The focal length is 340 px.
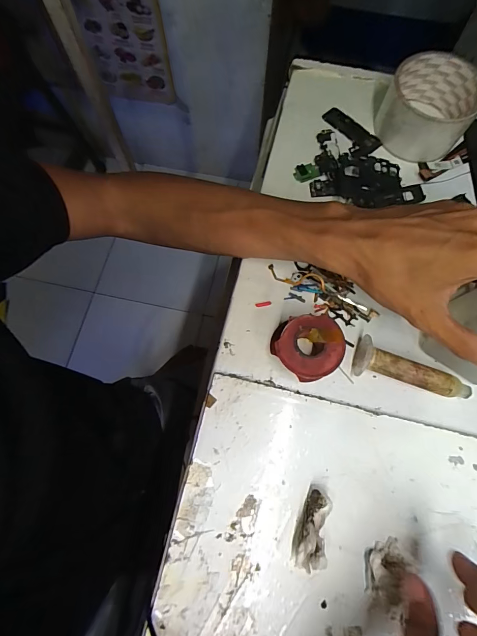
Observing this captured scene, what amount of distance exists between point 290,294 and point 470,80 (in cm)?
26.3

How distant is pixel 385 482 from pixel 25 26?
1.50m

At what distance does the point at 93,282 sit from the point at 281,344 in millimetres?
1187

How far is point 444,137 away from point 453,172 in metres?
0.04

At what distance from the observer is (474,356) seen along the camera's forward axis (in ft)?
0.71

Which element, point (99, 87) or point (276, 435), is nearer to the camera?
point (276, 435)

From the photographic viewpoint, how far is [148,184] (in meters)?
0.32

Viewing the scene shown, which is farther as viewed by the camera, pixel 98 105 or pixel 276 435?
pixel 98 105

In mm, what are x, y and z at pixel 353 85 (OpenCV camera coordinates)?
(125, -252, 368)

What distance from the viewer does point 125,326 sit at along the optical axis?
1273mm

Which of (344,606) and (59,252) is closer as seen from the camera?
(344,606)

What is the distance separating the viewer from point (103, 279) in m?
1.27

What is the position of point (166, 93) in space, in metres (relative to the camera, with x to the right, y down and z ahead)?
(-0.248, -0.768, 1.161)

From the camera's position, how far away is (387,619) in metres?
0.21

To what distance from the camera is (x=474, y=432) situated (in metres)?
0.26

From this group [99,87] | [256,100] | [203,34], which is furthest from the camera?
[256,100]

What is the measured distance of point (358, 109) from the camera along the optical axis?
359mm

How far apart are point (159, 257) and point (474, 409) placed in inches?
43.39

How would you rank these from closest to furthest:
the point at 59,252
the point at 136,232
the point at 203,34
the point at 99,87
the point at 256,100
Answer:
the point at 136,232 < the point at 99,87 < the point at 203,34 < the point at 256,100 < the point at 59,252

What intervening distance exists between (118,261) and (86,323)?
0.857 feet

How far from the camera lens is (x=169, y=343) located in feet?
4.15

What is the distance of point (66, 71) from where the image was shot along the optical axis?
1170mm

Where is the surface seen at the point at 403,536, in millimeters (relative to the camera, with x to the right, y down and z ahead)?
(114, 151, 235)
